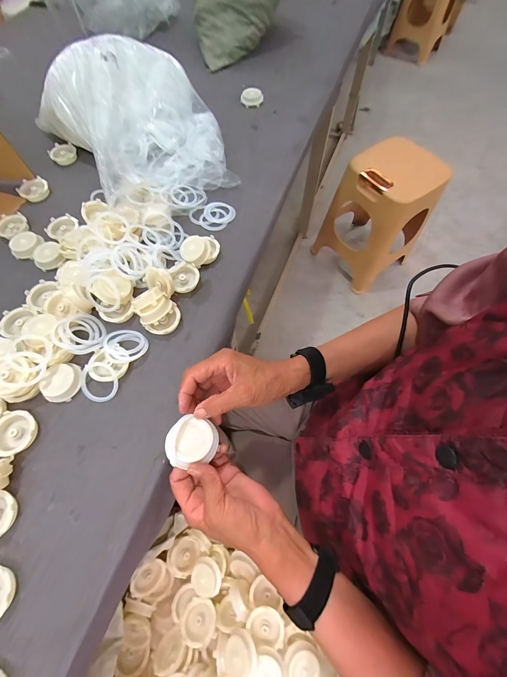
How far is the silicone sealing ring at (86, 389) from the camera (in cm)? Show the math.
Opposite edges: (99, 362), (99, 402)
Real size ≈ 6.0 cm
Apparent size = 402 − 362 = 40 px
Focal length ≈ 280 px
Distance = focal length × real size ÷ apparent size = 280 × 6.0 ÷ 40 = 42.0 cm
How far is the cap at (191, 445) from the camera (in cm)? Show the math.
Opposite edges: (186, 414), (186, 469)
Real size ≈ 6.2 cm
Apparent size = 469 − 414 = 55 px
Distance = focal length × real size ÷ apparent size = 280 × 6.2 ÷ 55 = 31.6 cm
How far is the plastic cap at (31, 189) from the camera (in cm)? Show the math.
Opposite edges: (16, 189), (49, 189)
Real size ≈ 7.1 cm
Apparent size = 49 − 16 = 33 px
Distance = focal length × real size ÷ apparent size = 280 × 7.1 ÷ 33 = 60.2 cm
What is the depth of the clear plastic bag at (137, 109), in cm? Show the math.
Opposite edges: (35, 120), (217, 122)
Real size ≈ 38.2 cm
Apparent size = √((217 − 35)² + (122 − 120)²) = 182 px
Distance = focal length × real size ÷ apparent size = 280 × 38.2 ÷ 182 = 58.8 cm
